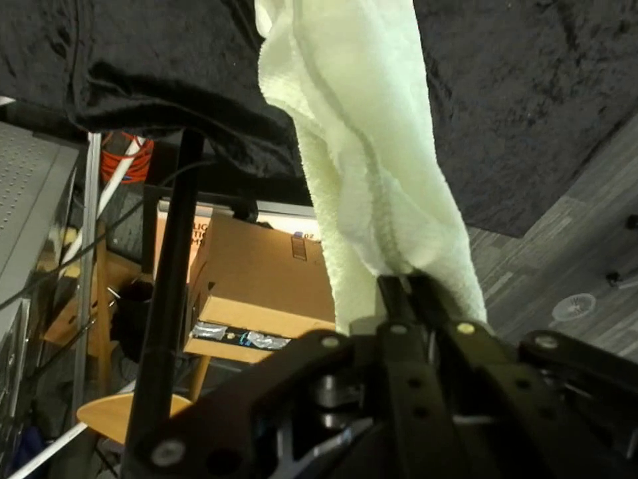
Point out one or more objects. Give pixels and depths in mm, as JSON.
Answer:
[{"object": "cloth", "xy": [367, 147], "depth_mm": 164}]

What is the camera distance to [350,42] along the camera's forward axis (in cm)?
17.0

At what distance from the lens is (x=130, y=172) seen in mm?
1661

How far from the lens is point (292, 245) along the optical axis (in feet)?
4.081

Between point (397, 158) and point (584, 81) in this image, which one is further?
point (584, 81)

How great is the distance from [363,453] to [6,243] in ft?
4.313

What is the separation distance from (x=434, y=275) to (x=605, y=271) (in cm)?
246.7

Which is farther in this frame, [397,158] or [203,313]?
[203,313]

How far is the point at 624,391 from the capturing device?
103 millimetres

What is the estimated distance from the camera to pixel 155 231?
123.3 cm

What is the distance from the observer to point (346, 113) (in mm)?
167

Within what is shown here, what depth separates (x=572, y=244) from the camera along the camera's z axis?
212.5cm

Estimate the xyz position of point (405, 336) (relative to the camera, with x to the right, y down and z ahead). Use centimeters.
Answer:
(2.2, 2.5, 12.4)

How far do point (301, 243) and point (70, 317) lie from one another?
1229mm

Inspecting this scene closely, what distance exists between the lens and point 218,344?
1105mm

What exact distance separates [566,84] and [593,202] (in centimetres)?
149.8

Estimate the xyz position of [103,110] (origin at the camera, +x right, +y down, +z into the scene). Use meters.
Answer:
(-0.271, -0.162, 0.611)

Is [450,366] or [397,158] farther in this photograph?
[397,158]
